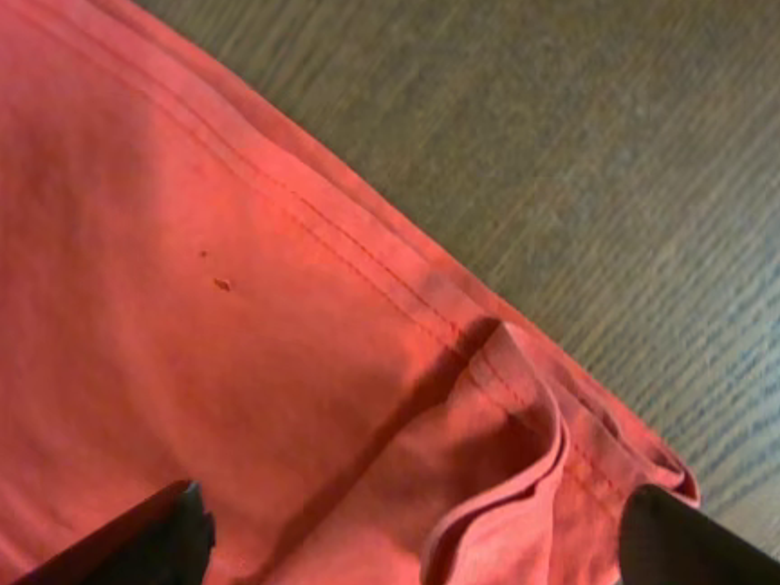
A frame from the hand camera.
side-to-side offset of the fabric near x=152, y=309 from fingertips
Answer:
Left: 0.081 metres.
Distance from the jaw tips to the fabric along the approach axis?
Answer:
0.091 metres.
